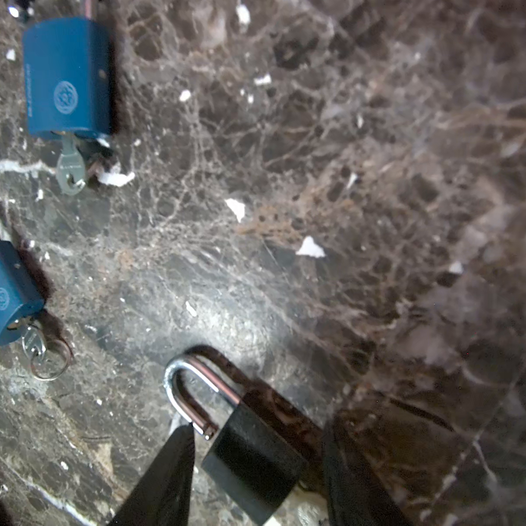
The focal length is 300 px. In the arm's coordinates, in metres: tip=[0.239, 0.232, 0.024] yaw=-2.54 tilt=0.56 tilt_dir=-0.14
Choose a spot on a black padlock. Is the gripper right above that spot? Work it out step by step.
Black padlock: at (253, 459)
Spot straight below the gripper: (253, 438)
Error right in the picture ≈ 0.000 m
Error up in the picture ≈ -0.006 m
Picture right, in the arm's axes = (cos(yaw), sin(yaw)) = (cos(-2.54), sin(-2.54)) = (-0.824, -0.566)
Picture up, in the arm's axes = (-sin(yaw), cos(yaw)) = (0.566, -0.824)
Move = error right × picture right + error up × picture up = 0.000 × (-0.824, -0.566) + (-0.006) × (0.566, -0.824) = (-0.003, 0.005) m
Goal = tip + move = (0.239, 0.232) + (-0.003, 0.005) = (0.236, 0.237) m
Length of the move = √((-0.003)² + 0.005²) = 0.006 m
Lined up (within 0.02 m)? 0.006 < 0.02, so yes
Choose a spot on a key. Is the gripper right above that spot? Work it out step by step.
Key: at (33, 341)
Spot straight below the gripper: (253, 438)
Error right in the picture ≈ -0.117 m
Error up in the picture ≈ 0.016 m
Picture right, in the arm's axes = (cos(yaw), sin(yaw)) = (cos(-2.54), sin(-2.54)) = (-0.824, -0.566)
Picture up, in the arm's axes = (-sin(yaw), cos(yaw)) = (0.566, -0.824)
Move = error right × picture right + error up × picture up = -0.117 × (-0.824, -0.566) + 0.016 × (0.566, -0.824) = (0.105, 0.053) m
Goal = tip + move = (0.239, 0.232) + (0.105, 0.053) = (0.344, 0.285) m
Length of the move = √(0.105² + 0.053²) = 0.118 m
Lined up (within 0.02 m)? 0.118 ≥ 0.02, so no
